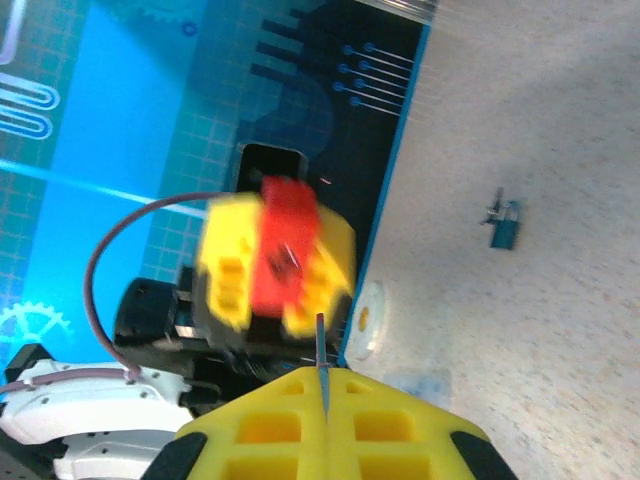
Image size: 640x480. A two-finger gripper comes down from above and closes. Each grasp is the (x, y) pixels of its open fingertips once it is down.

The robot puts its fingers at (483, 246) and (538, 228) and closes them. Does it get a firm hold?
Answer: Yes

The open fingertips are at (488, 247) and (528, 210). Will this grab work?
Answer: Yes

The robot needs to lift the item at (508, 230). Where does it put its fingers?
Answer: [[487, 265], [528, 198]]

